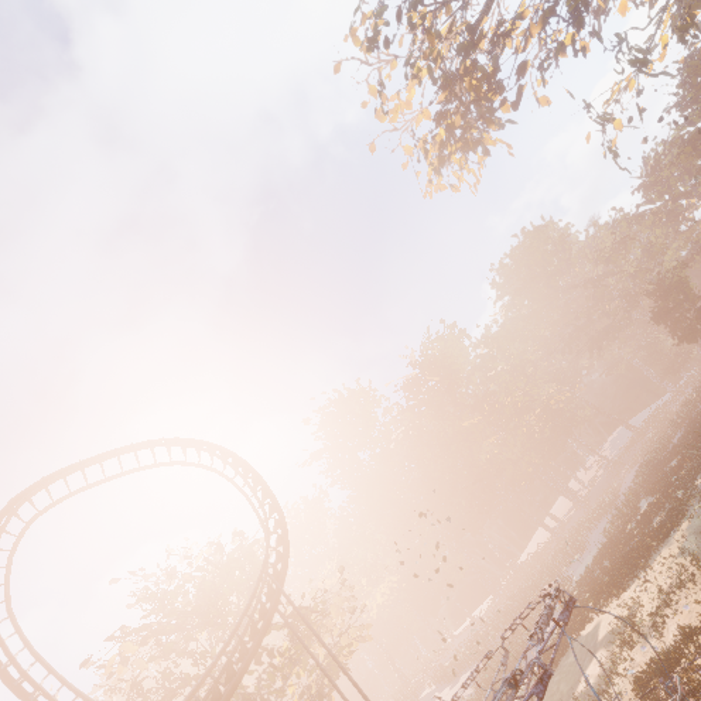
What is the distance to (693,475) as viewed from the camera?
2296 cm

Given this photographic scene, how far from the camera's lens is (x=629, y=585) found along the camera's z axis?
20666 millimetres

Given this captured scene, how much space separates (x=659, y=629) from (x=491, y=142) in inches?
1044

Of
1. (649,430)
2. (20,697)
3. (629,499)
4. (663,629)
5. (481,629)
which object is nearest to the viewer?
(663,629)

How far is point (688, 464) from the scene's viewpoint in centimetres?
2623

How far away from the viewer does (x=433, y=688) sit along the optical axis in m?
46.2

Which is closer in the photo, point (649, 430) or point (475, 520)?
point (475, 520)

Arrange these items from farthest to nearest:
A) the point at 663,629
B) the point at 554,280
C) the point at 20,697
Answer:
the point at 554,280
the point at 20,697
the point at 663,629

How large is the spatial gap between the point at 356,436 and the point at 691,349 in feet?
159

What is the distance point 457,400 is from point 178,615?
5694 centimetres

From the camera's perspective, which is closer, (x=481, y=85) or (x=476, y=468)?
(x=481, y=85)

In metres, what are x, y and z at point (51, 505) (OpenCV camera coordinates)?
(-15.35, 7.98, 23.20)

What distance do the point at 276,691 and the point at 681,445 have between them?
104ft

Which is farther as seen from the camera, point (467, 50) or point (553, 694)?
point (467, 50)

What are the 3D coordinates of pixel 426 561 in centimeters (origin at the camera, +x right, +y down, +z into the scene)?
(1113, 3108, 6592)

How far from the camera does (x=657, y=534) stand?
21.0 metres

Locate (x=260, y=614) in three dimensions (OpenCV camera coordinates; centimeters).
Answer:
(-397, 1172, 1993)

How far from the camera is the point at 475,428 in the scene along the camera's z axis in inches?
2466

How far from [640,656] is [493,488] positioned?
44613 millimetres

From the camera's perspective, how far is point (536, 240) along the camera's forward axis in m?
58.5

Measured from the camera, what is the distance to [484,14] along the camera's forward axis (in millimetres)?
22926

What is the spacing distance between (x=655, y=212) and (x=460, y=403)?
1435 inches

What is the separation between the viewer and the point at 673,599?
15.3 metres
